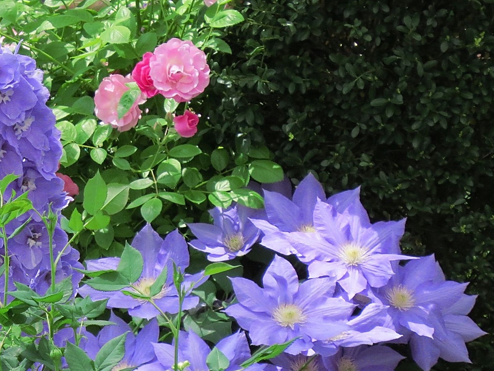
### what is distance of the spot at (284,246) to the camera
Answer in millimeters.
1437 mm

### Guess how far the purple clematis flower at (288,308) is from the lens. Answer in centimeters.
134.5 cm

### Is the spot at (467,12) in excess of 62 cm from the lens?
yes

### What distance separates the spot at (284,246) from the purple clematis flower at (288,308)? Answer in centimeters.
11.6 cm

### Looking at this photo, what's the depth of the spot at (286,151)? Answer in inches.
62.9 in

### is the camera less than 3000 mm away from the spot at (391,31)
yes

